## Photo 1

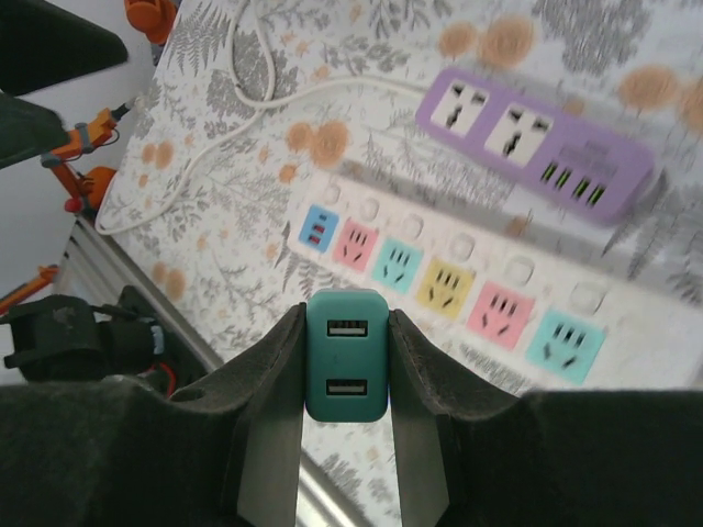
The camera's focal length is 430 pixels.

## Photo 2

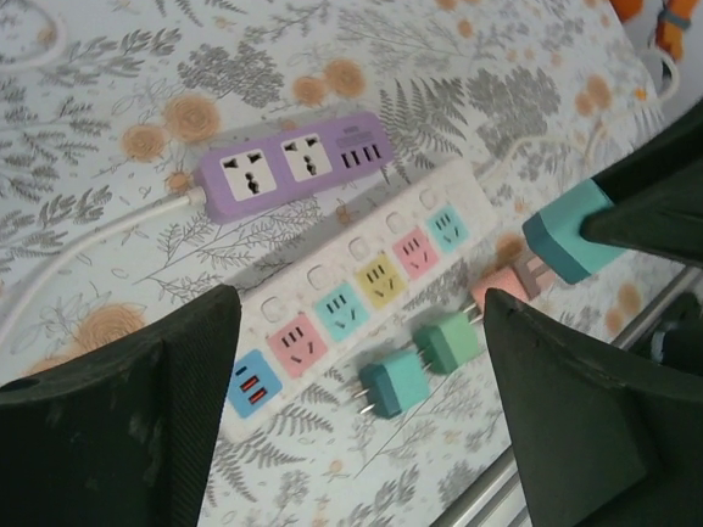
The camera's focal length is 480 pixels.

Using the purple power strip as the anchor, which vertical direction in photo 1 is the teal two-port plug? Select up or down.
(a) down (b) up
a

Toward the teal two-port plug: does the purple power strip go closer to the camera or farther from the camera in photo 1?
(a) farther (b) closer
b

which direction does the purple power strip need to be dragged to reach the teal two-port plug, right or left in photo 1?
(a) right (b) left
b

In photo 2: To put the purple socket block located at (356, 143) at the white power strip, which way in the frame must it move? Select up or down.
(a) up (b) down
b

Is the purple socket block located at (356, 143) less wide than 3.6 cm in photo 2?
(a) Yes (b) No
b

